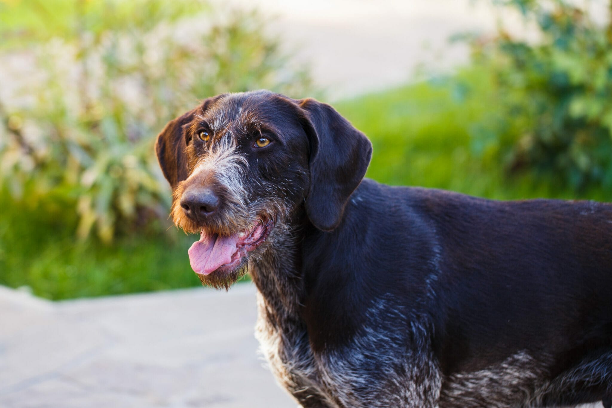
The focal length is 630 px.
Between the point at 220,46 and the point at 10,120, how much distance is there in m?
2.15

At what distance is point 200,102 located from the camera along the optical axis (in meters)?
2.96

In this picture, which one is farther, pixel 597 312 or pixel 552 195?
pixel 552 195

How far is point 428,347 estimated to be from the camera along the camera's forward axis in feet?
8.26

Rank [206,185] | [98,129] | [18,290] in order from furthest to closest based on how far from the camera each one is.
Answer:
[98,129] > [18,290] > [206,185]

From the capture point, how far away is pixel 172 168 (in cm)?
295

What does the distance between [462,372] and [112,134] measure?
14.0ft

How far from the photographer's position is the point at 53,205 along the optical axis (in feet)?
19.7

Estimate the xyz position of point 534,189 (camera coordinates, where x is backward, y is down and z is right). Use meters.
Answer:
(-6.68, -0.15, 2.42)

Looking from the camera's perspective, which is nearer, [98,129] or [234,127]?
[234,127]

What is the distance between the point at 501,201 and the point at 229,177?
1.25 metres

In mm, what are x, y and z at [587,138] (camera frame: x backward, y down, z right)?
(-6230, -647, 2786)

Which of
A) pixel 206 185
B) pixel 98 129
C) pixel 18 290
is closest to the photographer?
pixel 206 185

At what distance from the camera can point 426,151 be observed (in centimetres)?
782

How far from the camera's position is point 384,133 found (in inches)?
324

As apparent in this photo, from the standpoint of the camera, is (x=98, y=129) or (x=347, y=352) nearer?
(x=347, y=352)

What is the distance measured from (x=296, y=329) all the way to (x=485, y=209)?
0.96m

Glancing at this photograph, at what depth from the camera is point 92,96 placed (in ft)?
20.7

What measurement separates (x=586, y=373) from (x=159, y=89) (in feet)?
15.3

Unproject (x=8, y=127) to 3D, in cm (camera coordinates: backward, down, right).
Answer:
(-601, -73, -284)

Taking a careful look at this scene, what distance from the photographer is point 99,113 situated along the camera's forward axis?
20.1ft

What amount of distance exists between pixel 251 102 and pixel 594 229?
1499 millimetres

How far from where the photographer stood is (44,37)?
6.25 metres
